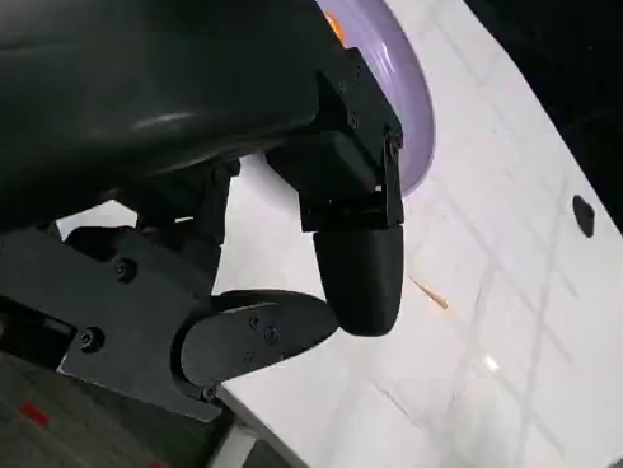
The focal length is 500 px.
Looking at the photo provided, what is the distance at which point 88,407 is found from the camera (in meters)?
0.868

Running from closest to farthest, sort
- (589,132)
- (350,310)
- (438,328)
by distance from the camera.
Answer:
1. (350,310)
2. (438,328)
3. (589,132)

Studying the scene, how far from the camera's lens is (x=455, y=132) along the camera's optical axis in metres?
0.468

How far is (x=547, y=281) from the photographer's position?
19.96 inches

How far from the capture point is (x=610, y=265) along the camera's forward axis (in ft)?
2.107

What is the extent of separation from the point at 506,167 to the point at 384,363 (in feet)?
0.962

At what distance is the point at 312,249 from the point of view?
308mm

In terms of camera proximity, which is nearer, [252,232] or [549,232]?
[252,232]

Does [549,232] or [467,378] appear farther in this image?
[549,232]

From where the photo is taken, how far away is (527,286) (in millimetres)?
476

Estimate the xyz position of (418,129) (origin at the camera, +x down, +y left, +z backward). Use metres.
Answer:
(-0.081, -0.083, -0.387)

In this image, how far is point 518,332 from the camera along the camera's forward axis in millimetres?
442

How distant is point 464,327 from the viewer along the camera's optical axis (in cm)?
39.1

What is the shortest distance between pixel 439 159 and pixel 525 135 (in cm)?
19.9

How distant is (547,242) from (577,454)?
0.708 ft

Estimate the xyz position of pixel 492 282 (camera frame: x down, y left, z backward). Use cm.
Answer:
(4.3, -16.0, -43.7)

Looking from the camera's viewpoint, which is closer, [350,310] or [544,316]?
[350,310]

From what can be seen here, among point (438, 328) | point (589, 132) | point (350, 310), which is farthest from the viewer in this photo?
point (589, 132)

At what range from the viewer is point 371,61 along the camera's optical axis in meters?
0.393

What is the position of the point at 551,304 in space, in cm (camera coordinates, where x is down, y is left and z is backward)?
(7.2, -24.5, -50.0)

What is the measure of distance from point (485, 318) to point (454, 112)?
19.8cm

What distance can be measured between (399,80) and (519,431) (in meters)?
0.304

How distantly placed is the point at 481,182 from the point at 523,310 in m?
0.128
